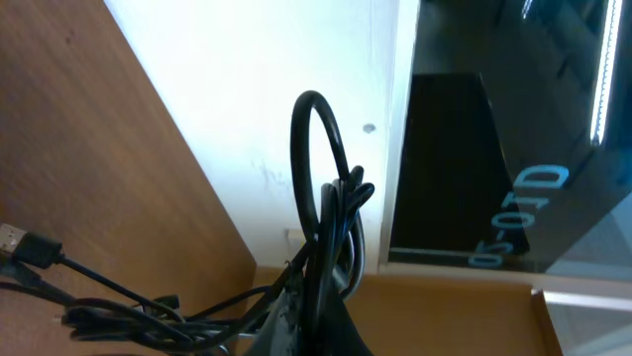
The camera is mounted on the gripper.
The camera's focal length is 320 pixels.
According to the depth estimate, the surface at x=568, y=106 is 47.7 centimeters from the camera.
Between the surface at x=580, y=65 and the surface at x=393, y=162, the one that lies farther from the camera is the surface at x=393, y=162.
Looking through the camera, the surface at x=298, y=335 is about 6.3 centimeters away.
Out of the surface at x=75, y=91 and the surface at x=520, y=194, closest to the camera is the surface at x=75, y=91.
